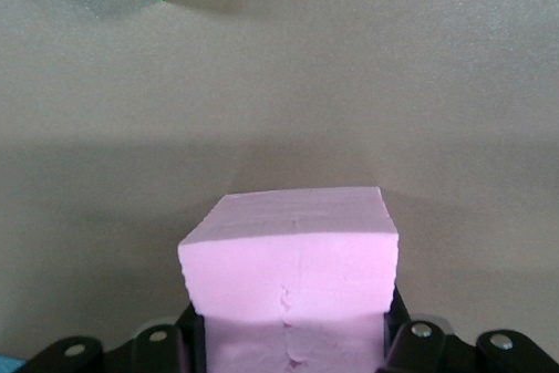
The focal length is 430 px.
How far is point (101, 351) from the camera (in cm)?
10.9
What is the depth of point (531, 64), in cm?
17.1
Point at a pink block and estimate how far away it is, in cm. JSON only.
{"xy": [288, 270], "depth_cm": 11.9}
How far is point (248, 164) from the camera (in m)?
0.18
